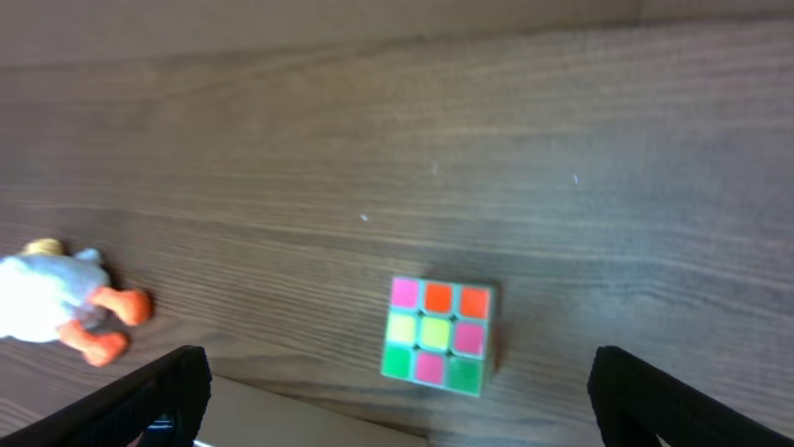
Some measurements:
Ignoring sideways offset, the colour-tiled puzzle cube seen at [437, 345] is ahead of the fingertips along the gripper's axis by 3.8 in.
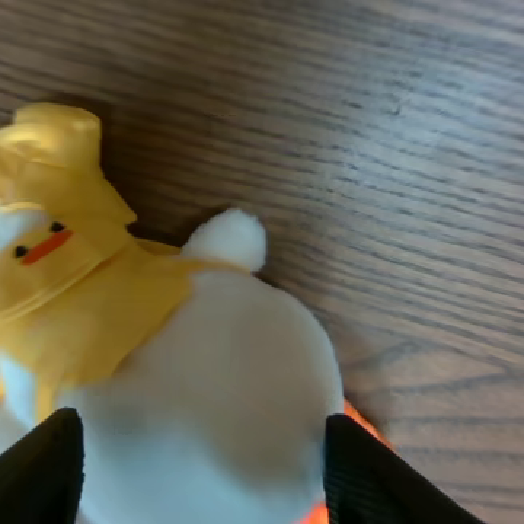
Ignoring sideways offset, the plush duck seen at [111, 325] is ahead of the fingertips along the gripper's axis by 0.6 in.
